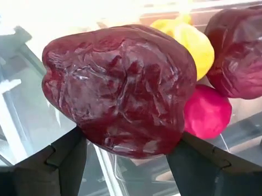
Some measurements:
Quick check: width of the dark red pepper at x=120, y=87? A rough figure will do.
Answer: 3 inches
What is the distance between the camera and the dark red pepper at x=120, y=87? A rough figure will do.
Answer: 3 inches
